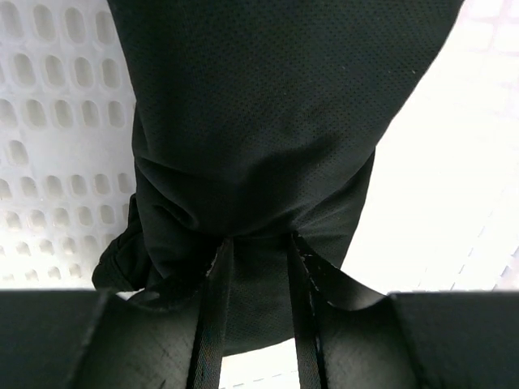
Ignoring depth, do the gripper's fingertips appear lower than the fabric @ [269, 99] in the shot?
yes

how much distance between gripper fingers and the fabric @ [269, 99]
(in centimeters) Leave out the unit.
7.3

